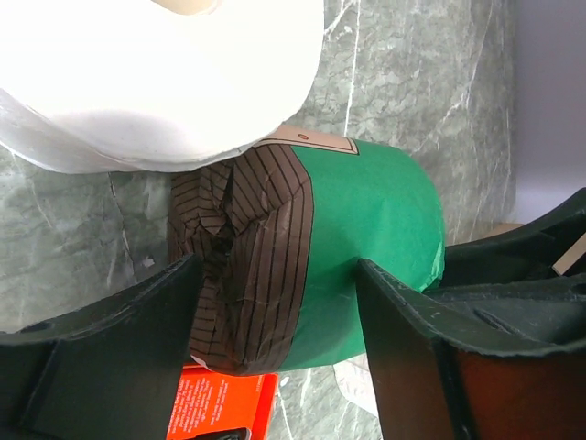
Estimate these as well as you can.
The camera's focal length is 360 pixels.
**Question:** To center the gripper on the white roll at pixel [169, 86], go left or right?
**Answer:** Left

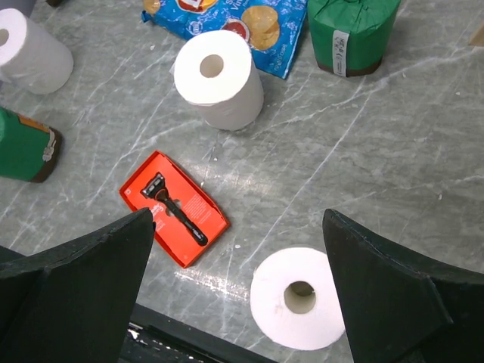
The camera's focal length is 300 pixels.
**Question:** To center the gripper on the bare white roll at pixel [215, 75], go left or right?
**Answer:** Left

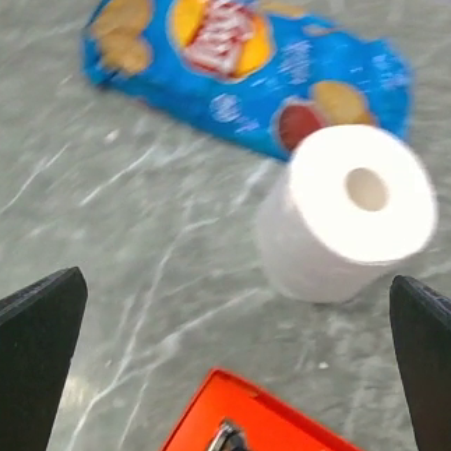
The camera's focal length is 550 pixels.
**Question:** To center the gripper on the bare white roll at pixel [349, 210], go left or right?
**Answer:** Right

